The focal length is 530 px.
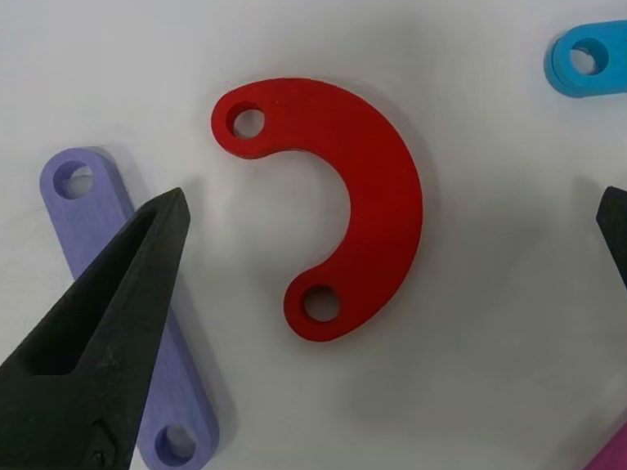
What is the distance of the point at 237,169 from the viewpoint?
0.144 meters

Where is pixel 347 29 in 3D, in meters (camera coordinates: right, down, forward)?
(0.010, -0.057, 0.145)

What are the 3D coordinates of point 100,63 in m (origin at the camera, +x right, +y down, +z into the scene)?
(-0.059, -0.048, 0.151)

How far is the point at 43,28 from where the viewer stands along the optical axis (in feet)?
0.507

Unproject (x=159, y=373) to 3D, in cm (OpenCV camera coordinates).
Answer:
(-3.7, 3.4, 13.3)

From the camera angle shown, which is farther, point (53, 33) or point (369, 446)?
point (53, 33)

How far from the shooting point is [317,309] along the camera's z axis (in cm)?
13.6

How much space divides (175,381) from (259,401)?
2.2 centimetres

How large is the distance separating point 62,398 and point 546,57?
0.445 feet

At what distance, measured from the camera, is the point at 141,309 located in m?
0.094

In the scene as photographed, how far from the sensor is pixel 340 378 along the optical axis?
135mm

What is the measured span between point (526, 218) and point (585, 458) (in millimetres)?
62

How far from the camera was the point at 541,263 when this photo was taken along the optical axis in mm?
133

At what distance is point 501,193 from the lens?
136 mm

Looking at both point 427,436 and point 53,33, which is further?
point 53,33

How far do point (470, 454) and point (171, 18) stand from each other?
0.142m

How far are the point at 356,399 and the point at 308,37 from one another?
9.8 centimetres

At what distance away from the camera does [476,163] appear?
138 millimetres

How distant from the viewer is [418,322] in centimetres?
13.5

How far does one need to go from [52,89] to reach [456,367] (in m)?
0.133

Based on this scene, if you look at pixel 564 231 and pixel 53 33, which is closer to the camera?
pixel 564 231
